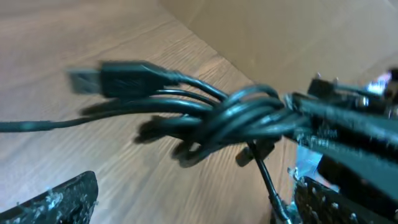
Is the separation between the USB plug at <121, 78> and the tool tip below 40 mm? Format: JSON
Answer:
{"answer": false}
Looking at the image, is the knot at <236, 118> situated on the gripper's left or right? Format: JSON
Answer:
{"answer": "right"}
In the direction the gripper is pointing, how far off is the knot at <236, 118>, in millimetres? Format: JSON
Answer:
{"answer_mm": 19}
